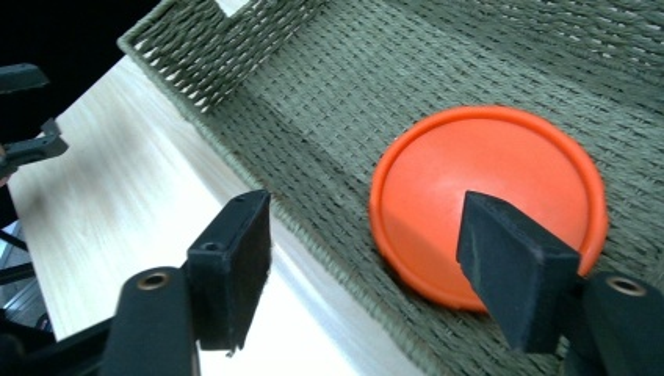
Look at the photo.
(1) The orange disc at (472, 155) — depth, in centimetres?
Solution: About 24.8 centimetres from the camera.
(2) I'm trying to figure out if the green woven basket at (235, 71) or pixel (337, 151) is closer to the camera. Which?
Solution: Pixel (337, 151), I think.
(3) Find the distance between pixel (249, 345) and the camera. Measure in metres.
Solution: 0.267 metres or so.
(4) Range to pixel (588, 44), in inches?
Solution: 10.2 inches.
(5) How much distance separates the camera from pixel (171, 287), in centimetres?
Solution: 6.5 centimetres from the camera.
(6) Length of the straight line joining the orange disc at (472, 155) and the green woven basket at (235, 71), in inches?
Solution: I get 10.1 inches.
